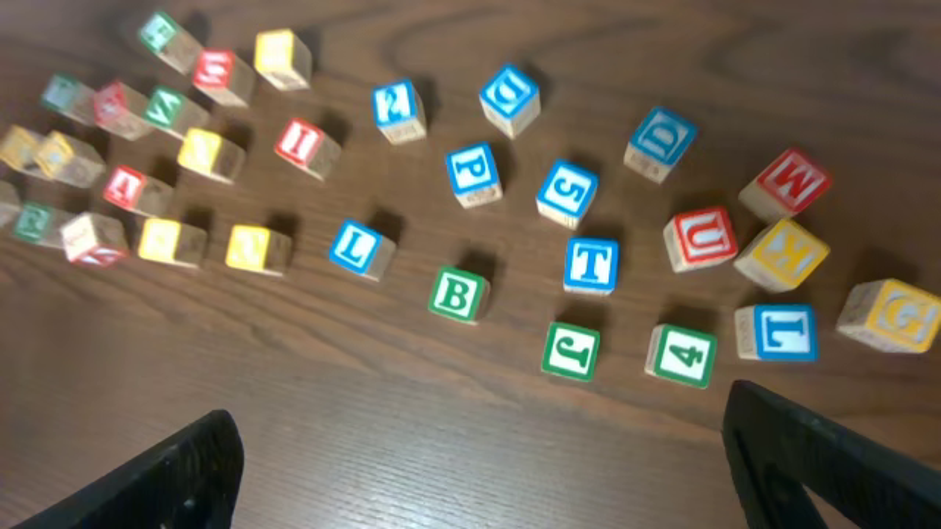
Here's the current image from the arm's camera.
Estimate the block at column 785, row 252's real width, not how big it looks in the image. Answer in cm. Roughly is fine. 4 cm
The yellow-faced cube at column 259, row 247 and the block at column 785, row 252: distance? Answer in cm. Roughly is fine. 33 cm
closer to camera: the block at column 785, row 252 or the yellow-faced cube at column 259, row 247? the block
